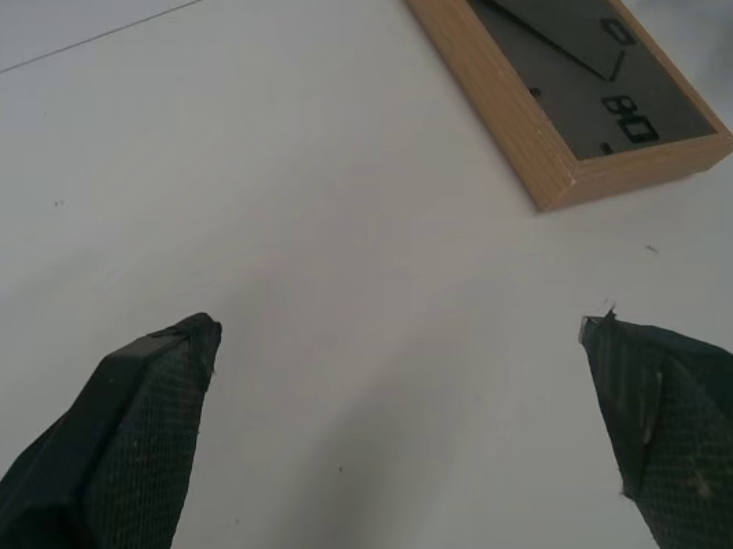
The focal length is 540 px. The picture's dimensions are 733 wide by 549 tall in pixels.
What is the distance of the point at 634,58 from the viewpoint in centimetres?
25.5

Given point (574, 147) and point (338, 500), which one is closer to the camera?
point (338, 500)

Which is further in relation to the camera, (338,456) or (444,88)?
(444,88)

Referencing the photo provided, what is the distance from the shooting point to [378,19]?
0.869 feet

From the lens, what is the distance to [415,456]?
168 millimetres

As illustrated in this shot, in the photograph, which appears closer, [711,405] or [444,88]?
[711,405]

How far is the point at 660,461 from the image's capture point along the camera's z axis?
77 mm

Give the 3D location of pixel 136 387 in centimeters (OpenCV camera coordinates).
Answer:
(-3.0, 1.5, 6.9)

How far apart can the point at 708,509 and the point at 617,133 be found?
189 mm

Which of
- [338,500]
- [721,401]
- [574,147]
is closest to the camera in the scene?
[721,401]

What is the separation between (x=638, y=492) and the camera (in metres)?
0.083

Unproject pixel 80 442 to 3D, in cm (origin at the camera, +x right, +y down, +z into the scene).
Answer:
(-3.3, 1.9, 6.0)

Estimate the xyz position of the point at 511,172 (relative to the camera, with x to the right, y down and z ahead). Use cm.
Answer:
(6.3, -4.4, 23.8)

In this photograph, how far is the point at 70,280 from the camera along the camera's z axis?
0.553 feet

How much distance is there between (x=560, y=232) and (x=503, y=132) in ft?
0.160

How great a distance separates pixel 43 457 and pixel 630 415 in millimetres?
82

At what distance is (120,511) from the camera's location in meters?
0.062

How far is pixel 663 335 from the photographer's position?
0.272 feet

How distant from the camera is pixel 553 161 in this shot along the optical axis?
0.211 m

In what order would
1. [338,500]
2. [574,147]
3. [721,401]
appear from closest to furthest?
[721,401] → [338,500] → [574,147]

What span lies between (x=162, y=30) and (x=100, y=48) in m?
0.028

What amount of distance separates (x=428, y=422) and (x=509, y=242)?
0.084m
